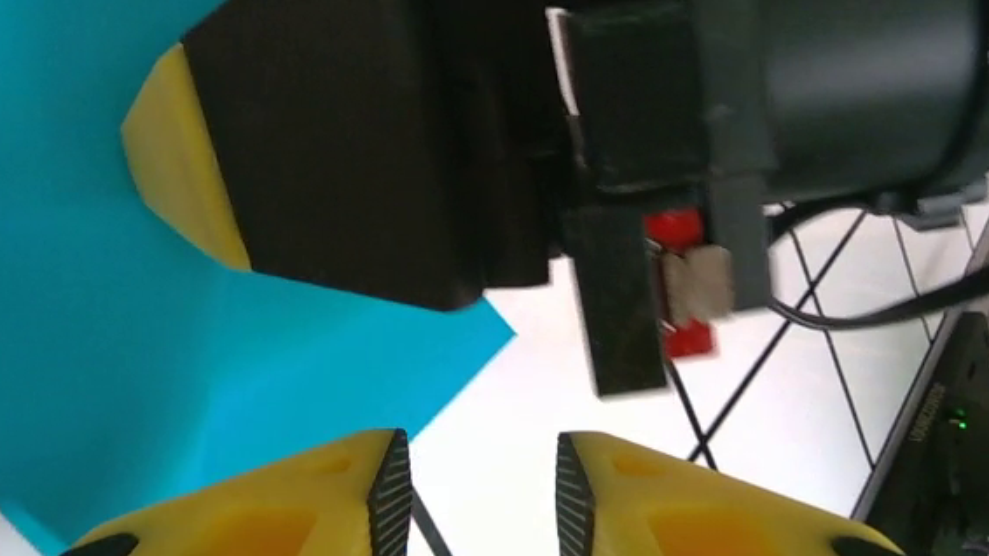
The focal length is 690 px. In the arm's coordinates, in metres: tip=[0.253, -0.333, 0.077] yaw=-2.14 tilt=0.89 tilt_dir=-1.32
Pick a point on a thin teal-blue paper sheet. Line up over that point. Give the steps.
Thin teal-blue paper sheet: at (105, 373)
Going straight down, the gripper lands at: (275, 408)
Offset right in the picture ≈ -0.033 m
Offset up in the picture ≈ 0.010 m
Picture right, in the arm's axes = (cos(yaw), sin(yaw)) = (cos(-2.14), sin(-2.14)) = (-0.539, -0.842)
Picture up, in the arm's axes = (-sin(yaw), cos(yaw)) = (0.842, -0.539)
Move = offset right × picture right + offset up × picture up = -0.033 × (-0.539, -0.842) + 0.010 × (0.842, -0.539) = (0.026, 0.022) m
Target = tip + move = (0.253, -0.333) + (0.026, 0.022) = (0.279, -0.311) m
Length of the move = √(0.026² + 0.022²) = 0.034 m
Lined up before moving (within 0.02 m)? 0.034 ≥ 0.02, so no
